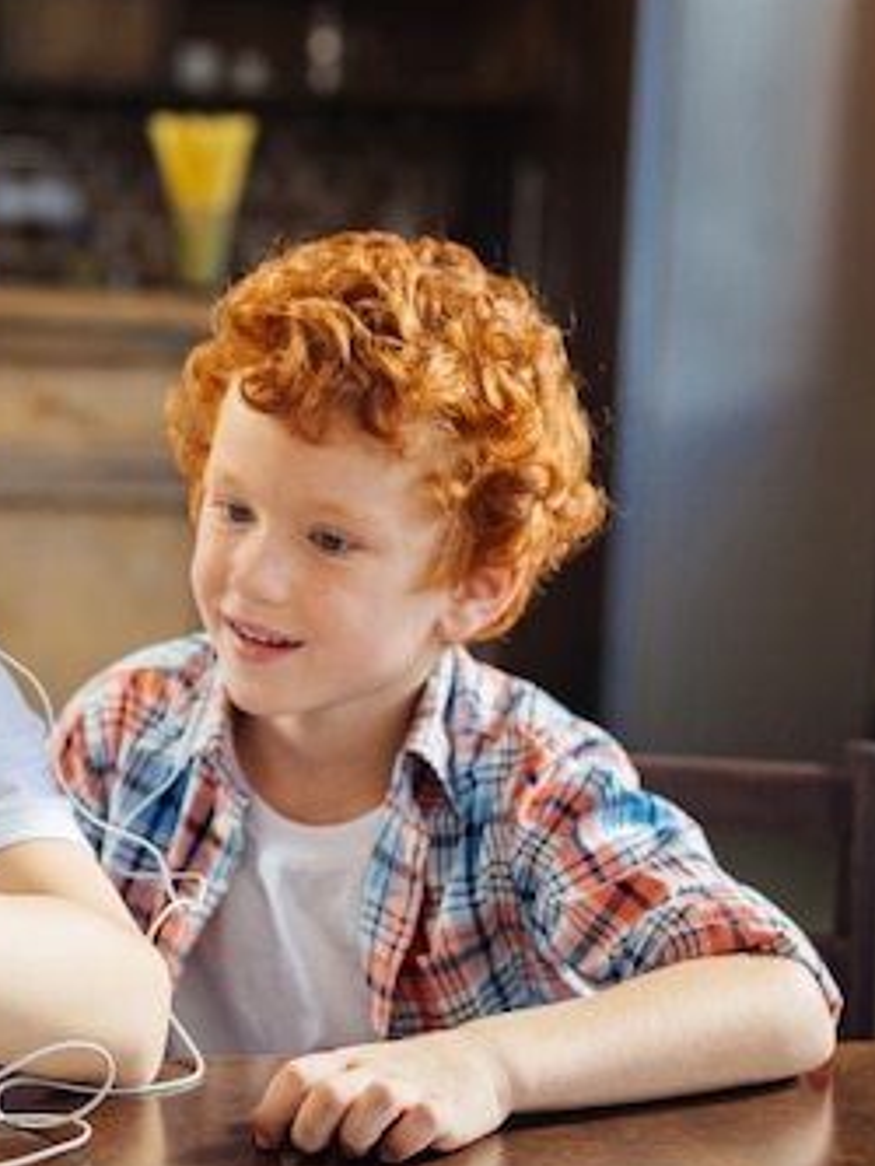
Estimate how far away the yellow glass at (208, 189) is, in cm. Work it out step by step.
Endpoints: (201, 111), (198, 290)
Physical size ≈ 31.9 cm
Size in the image = √((201 − 198)² + (290 − 111)²) = 179 px
Focal length ≈ 2590 px
Depth = focal length × physical size / size in the image = 2590 × 31.9 / 179 = 461.6 cm
